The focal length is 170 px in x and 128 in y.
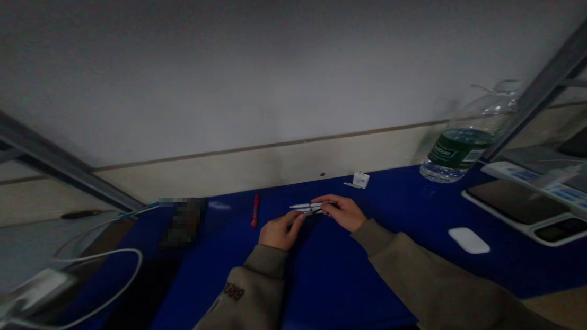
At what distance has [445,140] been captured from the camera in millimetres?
420

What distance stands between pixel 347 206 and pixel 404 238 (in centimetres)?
11.6

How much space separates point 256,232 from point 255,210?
0.250 feet

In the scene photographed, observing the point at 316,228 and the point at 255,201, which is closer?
the point at 316,228

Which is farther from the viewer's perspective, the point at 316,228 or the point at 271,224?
the point at 316,228

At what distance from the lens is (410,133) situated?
0.465 metres

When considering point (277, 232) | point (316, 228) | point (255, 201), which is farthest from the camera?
point (255, 201)

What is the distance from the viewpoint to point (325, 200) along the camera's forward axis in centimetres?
39.0

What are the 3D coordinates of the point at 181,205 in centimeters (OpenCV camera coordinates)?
(-29.4, 14.3, 48.3)

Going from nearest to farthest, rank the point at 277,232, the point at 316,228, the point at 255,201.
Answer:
1. the point at 277,232
2. the point at 316,228
3. the point at 255,201

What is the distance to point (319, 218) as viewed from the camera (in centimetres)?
41.7

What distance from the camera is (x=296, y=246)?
1.207ft

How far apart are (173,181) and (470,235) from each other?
2.418 ft

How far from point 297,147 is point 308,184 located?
7.02 inches

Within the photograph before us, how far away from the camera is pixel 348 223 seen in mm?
327

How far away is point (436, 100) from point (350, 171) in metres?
0.331

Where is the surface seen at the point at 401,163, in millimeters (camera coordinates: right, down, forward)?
(360, -6, 546)

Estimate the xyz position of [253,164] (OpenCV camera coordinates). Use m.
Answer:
(-0.107, -0.002, 0.485)

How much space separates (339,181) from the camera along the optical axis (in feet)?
1.810

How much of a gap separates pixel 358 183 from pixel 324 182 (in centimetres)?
11.0

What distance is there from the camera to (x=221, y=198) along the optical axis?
54.5cm

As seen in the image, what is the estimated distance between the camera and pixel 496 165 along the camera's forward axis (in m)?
0.467
